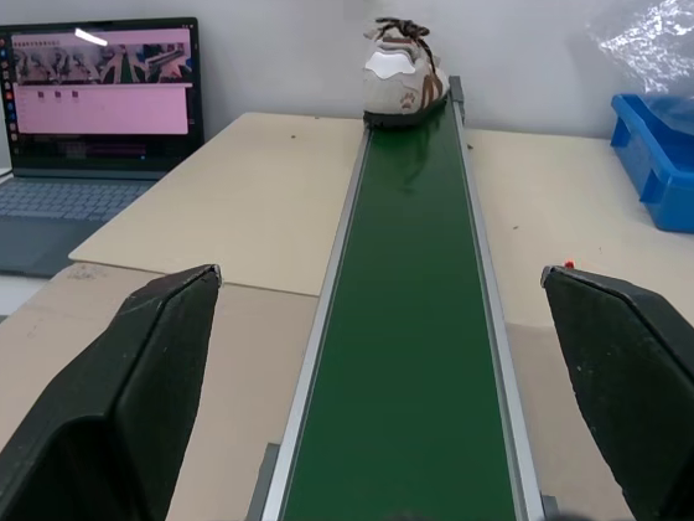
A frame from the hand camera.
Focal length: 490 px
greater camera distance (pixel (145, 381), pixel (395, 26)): Pixel (395, 26)
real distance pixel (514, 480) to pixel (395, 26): 42.3 cm
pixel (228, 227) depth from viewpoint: 44.3 cm
